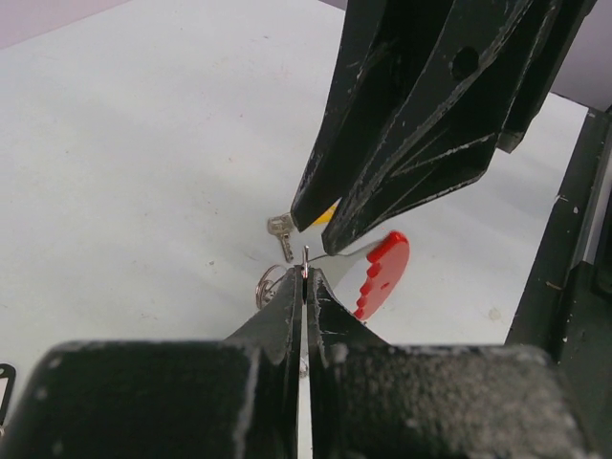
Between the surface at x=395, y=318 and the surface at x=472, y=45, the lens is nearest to the surface at x=472, y=45.
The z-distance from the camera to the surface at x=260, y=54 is fifty-five centimetres.
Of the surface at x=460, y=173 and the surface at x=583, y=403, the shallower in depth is the surface at x=460, y=173.
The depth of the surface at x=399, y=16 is thirteen centimetres.
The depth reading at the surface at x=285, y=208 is thirty-eight centimetres.
